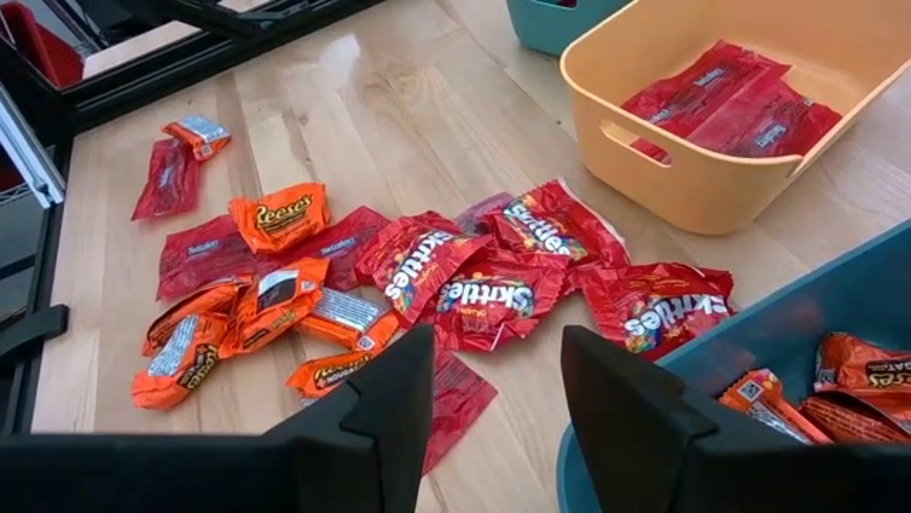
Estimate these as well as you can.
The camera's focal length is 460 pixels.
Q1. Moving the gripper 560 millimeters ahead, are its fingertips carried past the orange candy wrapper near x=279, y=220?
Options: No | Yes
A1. Yes

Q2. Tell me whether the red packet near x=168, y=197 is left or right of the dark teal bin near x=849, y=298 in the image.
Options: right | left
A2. left

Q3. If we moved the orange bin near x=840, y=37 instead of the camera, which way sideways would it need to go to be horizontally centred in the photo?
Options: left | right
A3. left

